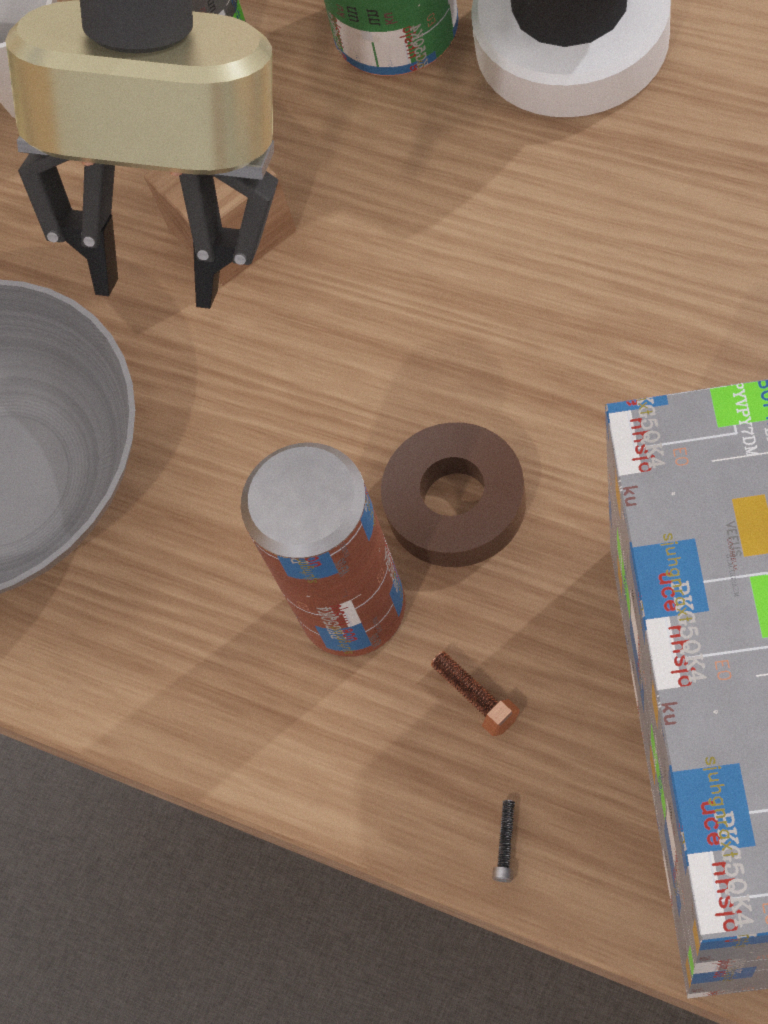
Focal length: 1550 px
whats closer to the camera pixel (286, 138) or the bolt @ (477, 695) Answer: the bolt @ (477, 695)
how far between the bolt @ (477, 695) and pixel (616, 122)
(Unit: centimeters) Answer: ~34.2 cm
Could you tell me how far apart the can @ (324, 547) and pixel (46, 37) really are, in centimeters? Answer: ~22.3 cm
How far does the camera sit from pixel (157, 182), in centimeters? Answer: ~82.6 cm
